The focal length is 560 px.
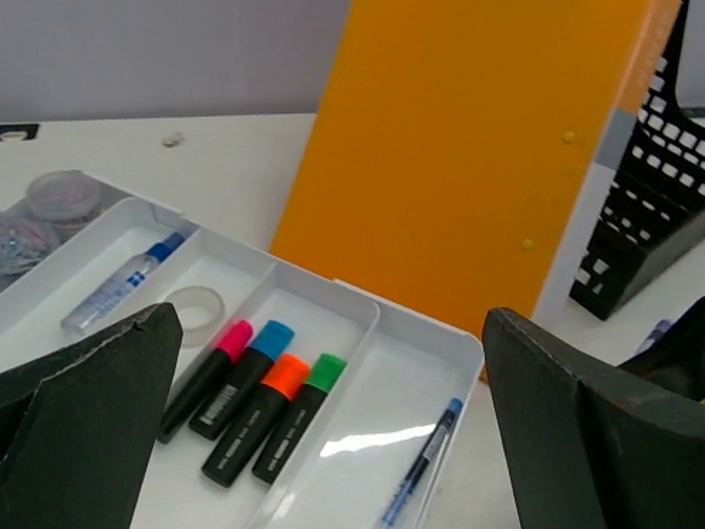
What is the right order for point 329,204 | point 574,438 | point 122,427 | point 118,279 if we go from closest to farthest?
1. point 574,438
2. point 122,427
3. point 118,279
4. point 329,204

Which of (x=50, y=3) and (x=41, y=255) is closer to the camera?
(x=41, y=255)

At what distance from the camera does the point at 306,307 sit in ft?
1.60

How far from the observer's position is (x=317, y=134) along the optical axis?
49.3 centimetres

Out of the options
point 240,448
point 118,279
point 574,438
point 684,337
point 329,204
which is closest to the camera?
point 574,438

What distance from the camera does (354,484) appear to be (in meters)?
0.39

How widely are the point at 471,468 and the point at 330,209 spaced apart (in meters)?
0.24

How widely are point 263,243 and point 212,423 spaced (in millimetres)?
200

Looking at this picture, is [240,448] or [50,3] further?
[50,3]

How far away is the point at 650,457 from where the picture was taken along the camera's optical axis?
66mm

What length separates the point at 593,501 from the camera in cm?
8.3

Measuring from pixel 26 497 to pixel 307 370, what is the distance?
35.0 centimetres

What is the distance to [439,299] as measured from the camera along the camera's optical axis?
45.8 centimetres

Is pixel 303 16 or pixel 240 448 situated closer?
pixel 240 448

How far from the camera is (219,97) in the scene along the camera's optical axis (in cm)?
68.7

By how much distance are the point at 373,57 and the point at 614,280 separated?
11.17 inches

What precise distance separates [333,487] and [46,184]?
365 millimetres

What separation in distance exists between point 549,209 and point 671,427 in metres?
0.38

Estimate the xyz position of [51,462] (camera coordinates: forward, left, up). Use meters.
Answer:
(0.090, 0.049, -0.032)

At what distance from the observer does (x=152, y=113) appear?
2.237 ft

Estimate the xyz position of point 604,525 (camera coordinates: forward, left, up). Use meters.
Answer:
(0.079, -0.036, -0.037)

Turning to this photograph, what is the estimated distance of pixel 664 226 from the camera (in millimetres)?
598

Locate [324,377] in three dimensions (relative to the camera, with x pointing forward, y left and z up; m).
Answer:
(0.421, 0.021, -0.085)
